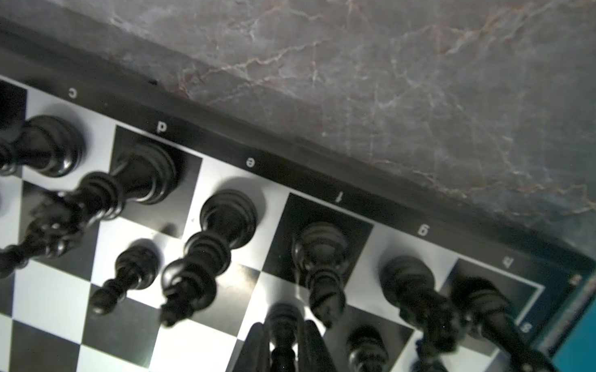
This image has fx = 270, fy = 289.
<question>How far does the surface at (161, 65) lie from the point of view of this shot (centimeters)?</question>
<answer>About 9.9 cm</answer>
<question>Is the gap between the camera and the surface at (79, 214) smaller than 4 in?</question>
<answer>Yes</answer>
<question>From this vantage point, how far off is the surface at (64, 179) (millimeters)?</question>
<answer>About 94 mm</answer>
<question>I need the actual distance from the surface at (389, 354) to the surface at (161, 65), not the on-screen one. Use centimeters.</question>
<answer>About 13.8 cm</answer>
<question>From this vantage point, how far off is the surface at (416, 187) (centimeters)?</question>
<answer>About 10.6 cm</answer>
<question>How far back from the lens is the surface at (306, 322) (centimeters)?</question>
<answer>About 9.1 cm</answer>
